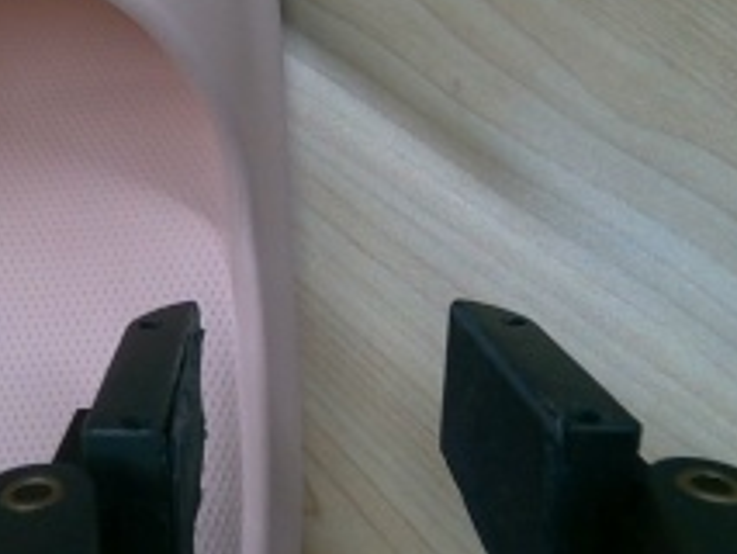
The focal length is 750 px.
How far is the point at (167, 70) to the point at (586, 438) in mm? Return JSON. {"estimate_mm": 131}
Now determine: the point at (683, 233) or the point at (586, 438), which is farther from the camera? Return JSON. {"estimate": "point at (683, 233)"}
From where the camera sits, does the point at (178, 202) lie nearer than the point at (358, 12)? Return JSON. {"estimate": true}
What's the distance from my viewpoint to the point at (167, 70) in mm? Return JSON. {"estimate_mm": 168}
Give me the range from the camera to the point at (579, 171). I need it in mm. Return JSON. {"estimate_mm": 193}
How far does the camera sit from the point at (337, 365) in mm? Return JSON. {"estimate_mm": 178}
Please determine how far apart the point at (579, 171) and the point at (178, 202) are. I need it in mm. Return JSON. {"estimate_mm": 98}
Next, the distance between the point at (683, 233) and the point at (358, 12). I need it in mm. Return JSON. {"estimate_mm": 97}
